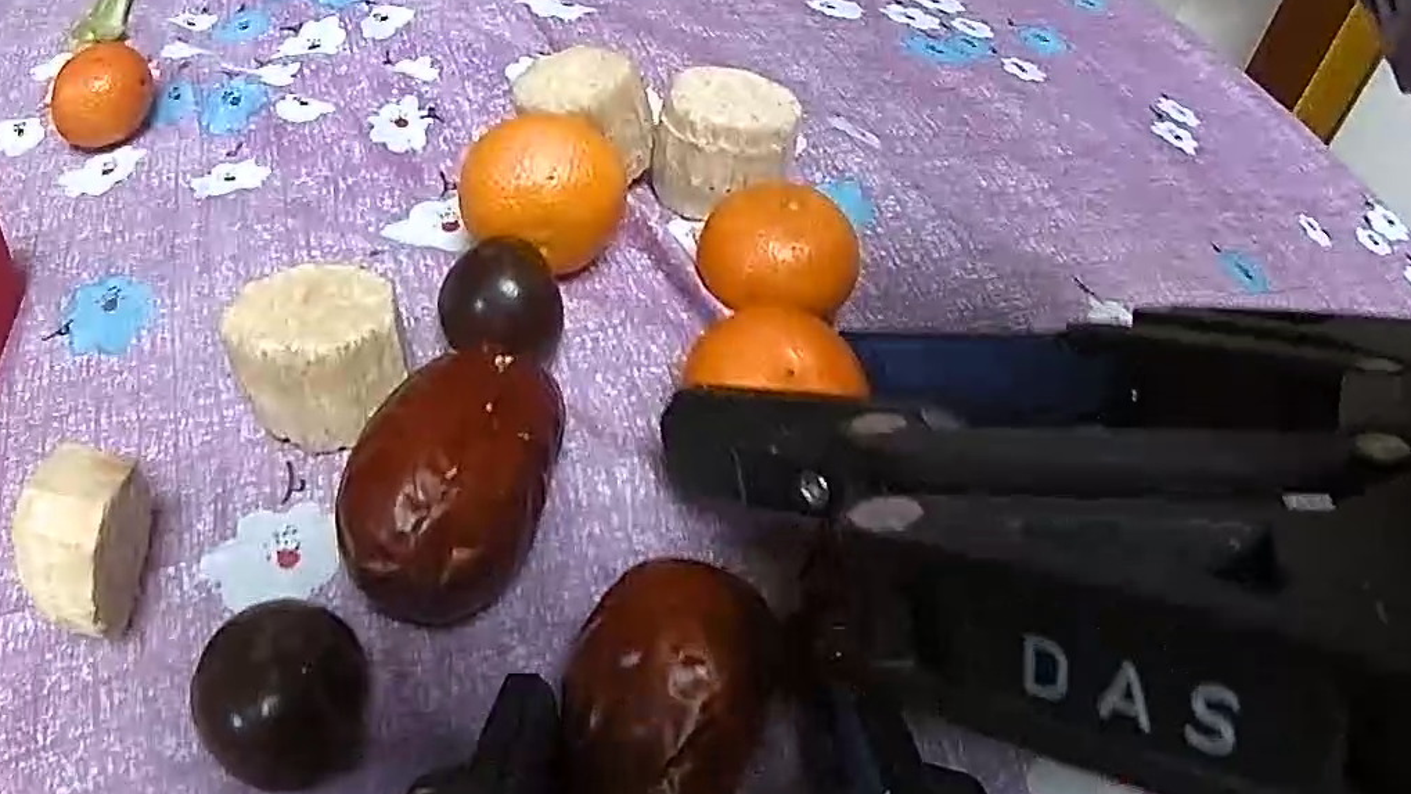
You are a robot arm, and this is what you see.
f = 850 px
The real width of the wrinkled brown date at (442, 489) is roughly 3.1 cm.
Relative to the camera, the wrinkled brown date at (442, 489) sits at a depth of 12.0 cm.
From the viewpoint of this photo, the dark round fruit at (281, 683) is 10.3 cm away.
